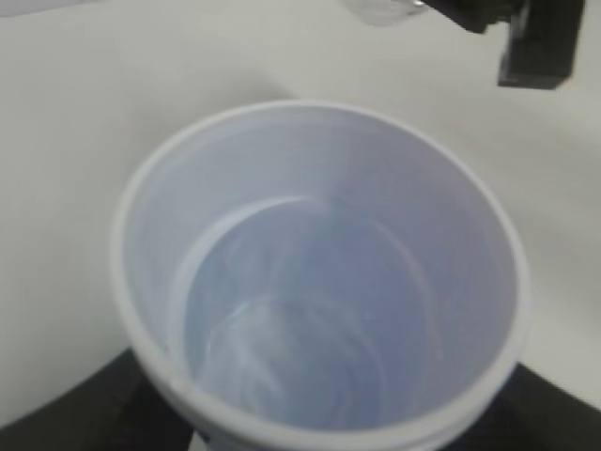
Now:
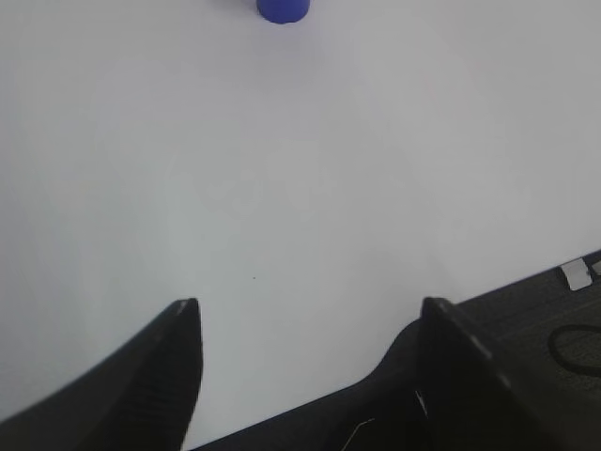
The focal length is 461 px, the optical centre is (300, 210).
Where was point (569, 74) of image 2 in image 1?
out of view
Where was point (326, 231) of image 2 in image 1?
out of view
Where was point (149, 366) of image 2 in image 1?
on the gripper
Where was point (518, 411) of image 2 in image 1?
on the gripper
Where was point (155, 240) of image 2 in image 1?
out of view
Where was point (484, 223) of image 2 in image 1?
out of view
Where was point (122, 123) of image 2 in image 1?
out of view
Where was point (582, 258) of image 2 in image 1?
out of view
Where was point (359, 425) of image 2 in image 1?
out of view
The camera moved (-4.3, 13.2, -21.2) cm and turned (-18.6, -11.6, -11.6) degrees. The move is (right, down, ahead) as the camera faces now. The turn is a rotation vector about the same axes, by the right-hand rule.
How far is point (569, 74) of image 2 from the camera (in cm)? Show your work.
Same point in image 1: out of view, so can't triangulate
Depth ≈ 42.1 cm
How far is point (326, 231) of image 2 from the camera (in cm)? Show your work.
Same point in image 1: out of view, so can't triangulate
Depth ≈ 35.6 cm
